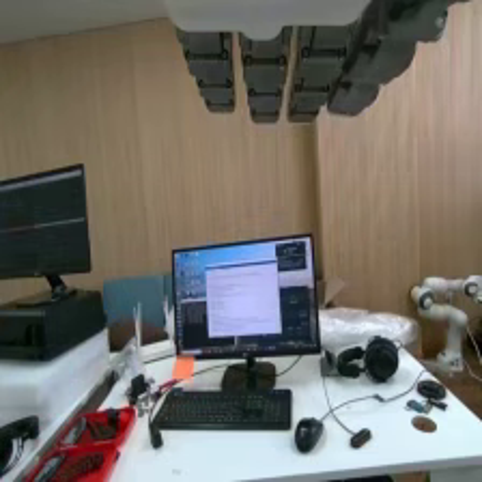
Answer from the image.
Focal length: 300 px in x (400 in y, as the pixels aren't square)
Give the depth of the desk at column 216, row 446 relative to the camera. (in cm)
Around 82.3 cm.
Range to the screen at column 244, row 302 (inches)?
Around 42.8 in.
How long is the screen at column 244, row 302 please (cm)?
Around 53.1 cm.
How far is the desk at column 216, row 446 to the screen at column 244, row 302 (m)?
Around 0.382 m.
